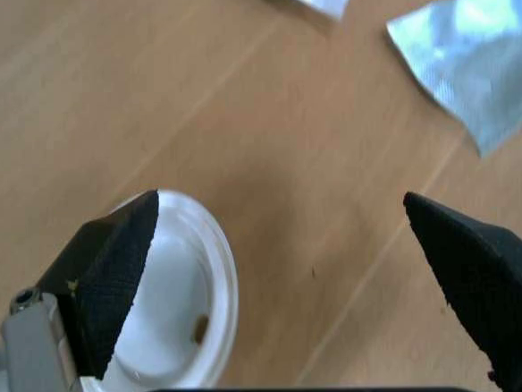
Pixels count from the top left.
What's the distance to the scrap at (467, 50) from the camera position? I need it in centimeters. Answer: Roughly 19.0 centimeters.
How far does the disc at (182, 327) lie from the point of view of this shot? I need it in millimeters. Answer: Roughly 152 millimeters.
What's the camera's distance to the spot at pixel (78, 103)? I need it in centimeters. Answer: Approximately 20.7 centimeters.
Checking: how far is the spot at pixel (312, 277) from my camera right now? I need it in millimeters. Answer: Roughly 165 millimeters from the viewpoint.
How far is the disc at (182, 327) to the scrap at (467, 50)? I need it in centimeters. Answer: 22.0 centimeters
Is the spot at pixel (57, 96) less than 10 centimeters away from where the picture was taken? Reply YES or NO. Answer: NO.
